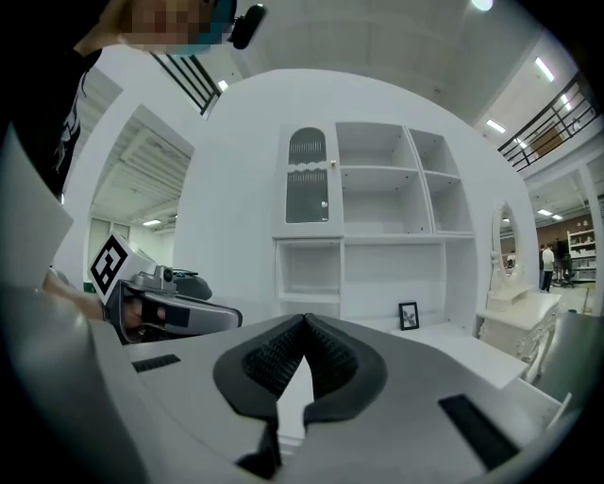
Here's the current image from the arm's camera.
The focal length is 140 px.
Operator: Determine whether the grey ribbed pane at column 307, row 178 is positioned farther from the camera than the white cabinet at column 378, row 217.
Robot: Nope.
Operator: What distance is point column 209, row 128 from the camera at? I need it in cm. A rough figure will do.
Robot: It's roughly 127 cm from the lens.
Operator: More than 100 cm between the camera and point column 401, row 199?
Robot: Nope.
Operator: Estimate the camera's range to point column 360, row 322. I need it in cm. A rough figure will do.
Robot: 72 cm or so.
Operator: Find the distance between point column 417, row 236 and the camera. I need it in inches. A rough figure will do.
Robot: 21 in or so.
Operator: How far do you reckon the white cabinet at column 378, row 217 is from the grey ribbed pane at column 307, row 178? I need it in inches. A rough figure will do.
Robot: Roughly 19 in.
